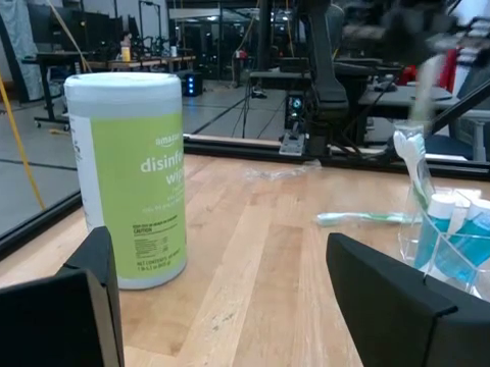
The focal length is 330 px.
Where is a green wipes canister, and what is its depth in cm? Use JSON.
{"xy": [124, 103], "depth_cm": 27.1}
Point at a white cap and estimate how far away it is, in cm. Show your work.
Location: (442, 204)
Endpoints: (429, 206), (454, 206)
Span in the image = 454 − 429 = 25 px
True span ≈ 2.4 cm
Distance = focal length × true span ÷ span in the image = 330 × 2.4 ÷ 25 = 31.7 cm
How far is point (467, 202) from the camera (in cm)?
33.9
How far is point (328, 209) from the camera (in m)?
0.535
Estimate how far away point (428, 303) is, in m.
0.065
